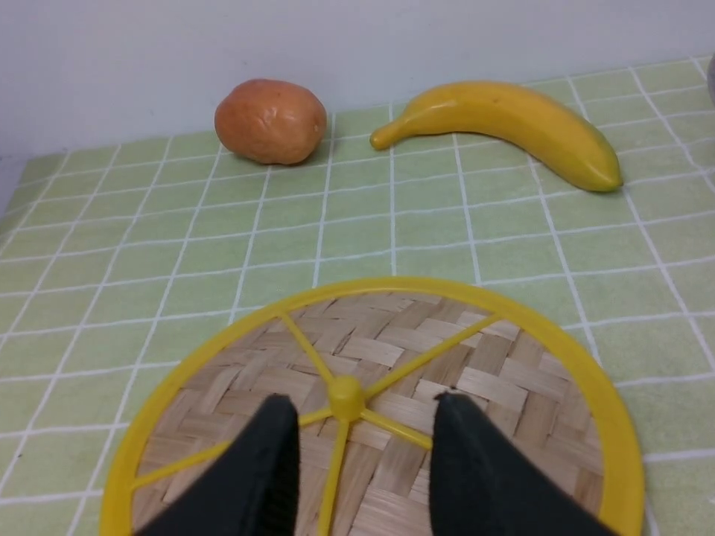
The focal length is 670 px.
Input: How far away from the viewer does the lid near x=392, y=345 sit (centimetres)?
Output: 31.2 cm.
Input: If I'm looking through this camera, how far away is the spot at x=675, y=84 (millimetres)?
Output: 466 mm.
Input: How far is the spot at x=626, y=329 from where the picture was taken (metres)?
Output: 0.304 m.
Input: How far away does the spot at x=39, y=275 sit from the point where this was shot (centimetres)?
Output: 42.3 cm.
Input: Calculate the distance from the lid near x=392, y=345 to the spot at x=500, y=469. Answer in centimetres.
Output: 22.4 cm.
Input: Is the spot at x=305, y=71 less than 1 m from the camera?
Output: Yes.
